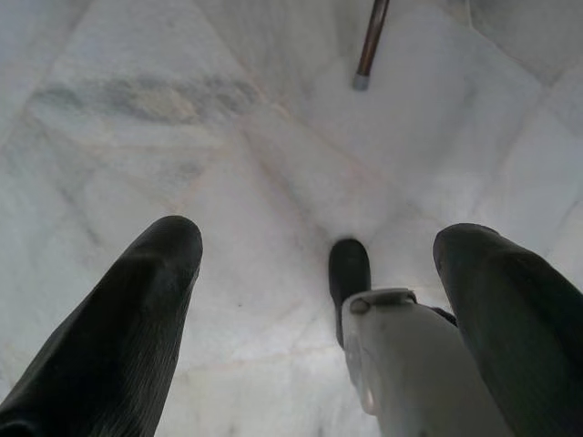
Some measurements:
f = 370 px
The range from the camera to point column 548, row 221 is 60 cm.
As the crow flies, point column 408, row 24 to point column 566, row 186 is 36 cm.
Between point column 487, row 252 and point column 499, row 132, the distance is 60 cm.
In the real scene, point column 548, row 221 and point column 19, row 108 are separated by 88 cm, point to point.
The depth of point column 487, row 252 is 8 cm.
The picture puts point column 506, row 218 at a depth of 60 cm.
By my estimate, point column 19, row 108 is 59 cm from the camera.
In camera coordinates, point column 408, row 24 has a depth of 58 cm.
